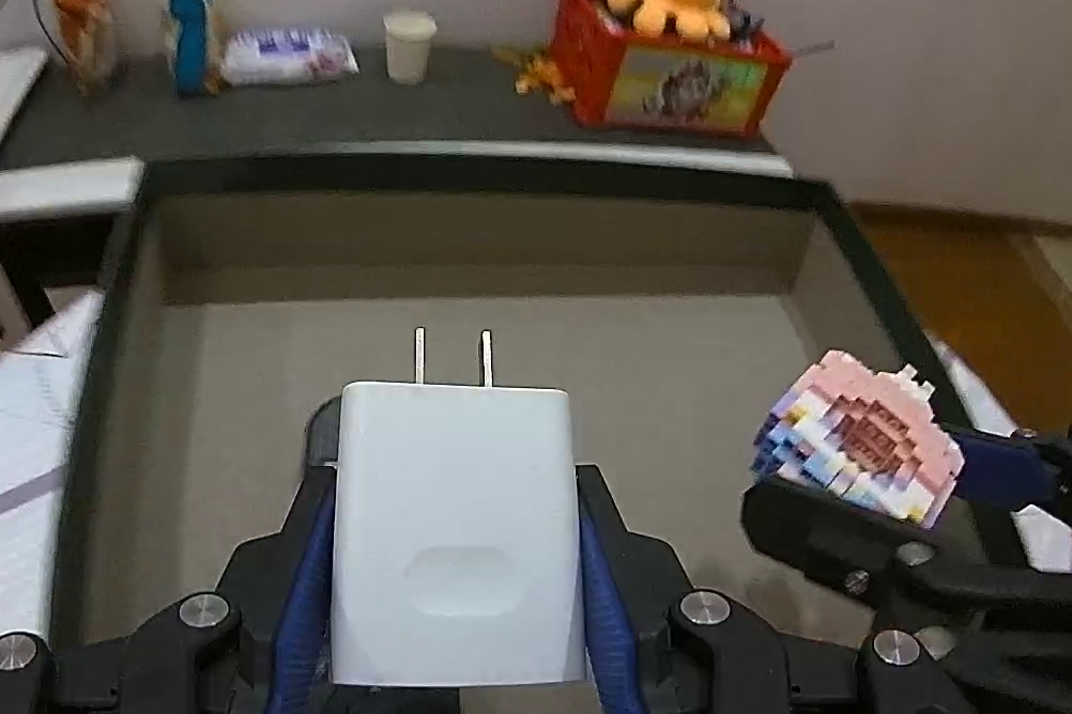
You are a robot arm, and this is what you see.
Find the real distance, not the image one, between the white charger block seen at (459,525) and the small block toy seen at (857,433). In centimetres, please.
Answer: 10.2 centimetres.
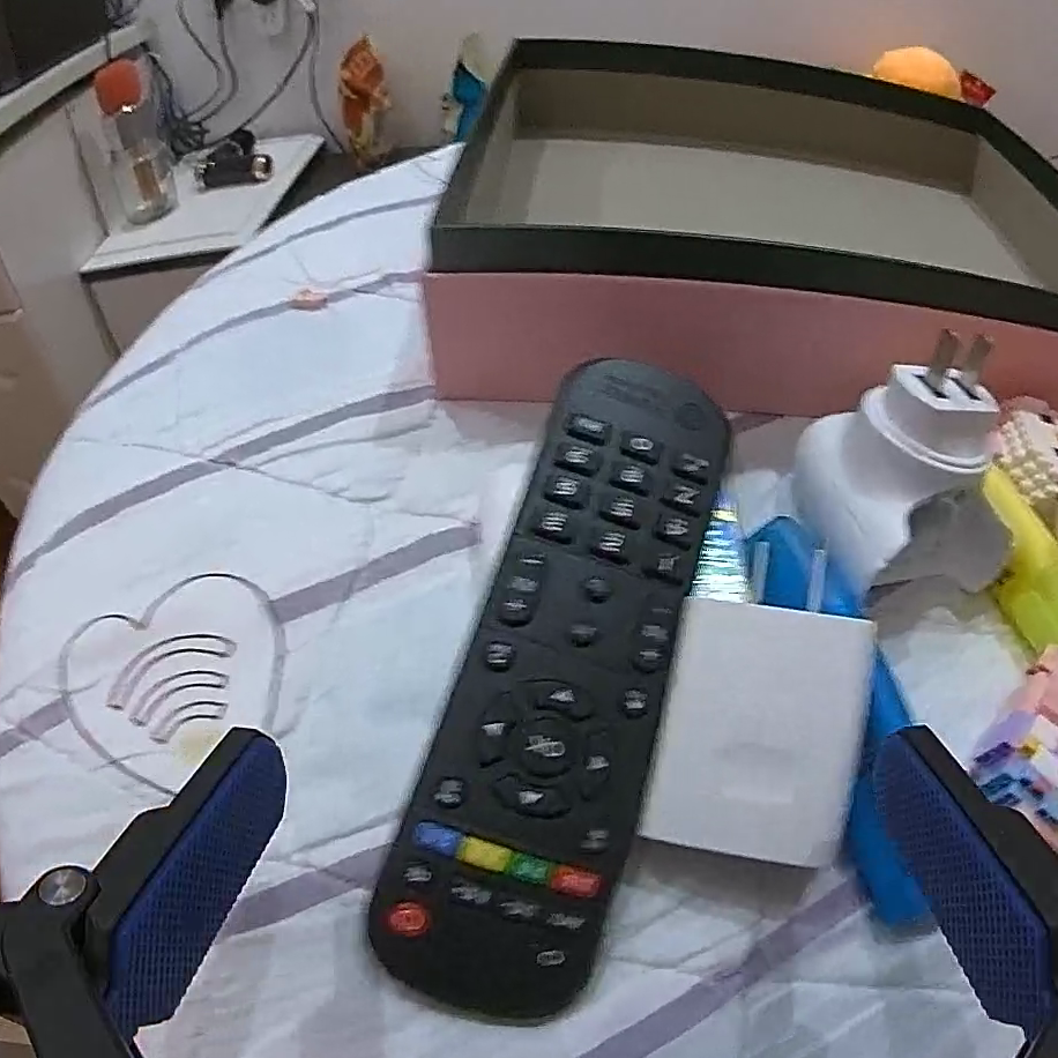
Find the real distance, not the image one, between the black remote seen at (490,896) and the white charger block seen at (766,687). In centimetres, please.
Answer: 6.5 centimetres.
